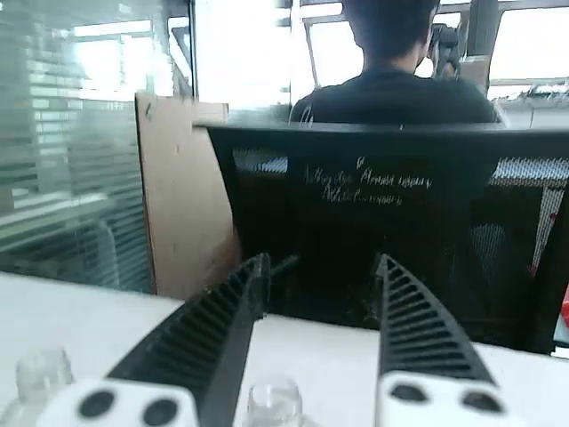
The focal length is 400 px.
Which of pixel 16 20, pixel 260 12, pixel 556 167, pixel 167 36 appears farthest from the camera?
pixel 260 12

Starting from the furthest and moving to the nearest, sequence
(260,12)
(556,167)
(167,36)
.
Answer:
(260,12)
(167,36)
(556,167)

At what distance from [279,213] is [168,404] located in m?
0.49

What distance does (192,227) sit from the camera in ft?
4.26

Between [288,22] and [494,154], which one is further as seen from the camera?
[288,22]

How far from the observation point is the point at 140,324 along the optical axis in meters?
0.43

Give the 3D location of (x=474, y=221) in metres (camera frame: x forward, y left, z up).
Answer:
(0.502, -0.228, -0.009)

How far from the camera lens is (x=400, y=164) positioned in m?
0.48

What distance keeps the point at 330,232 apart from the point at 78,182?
76.4 centimetres

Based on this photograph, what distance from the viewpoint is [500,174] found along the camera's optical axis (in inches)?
18.28

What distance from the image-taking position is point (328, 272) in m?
0.58

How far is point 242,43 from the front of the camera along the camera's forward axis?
69.76 inches

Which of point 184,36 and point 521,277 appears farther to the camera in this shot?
point 184,36

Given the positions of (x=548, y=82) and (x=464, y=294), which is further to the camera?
(x=548, y=82)

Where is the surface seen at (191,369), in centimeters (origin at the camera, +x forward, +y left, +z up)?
(8.7, 2.2, -3.4)

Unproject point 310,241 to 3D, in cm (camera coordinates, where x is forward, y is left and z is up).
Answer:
(56.4, -2.7, -3.9)

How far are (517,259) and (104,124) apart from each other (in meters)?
1.01

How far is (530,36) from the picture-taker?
6.389 feet

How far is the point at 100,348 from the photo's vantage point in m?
0.39

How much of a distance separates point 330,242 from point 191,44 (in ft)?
3.48

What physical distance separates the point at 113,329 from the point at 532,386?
0.41m

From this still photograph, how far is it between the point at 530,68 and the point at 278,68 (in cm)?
124.4

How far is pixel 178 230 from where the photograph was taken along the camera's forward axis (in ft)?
4.06
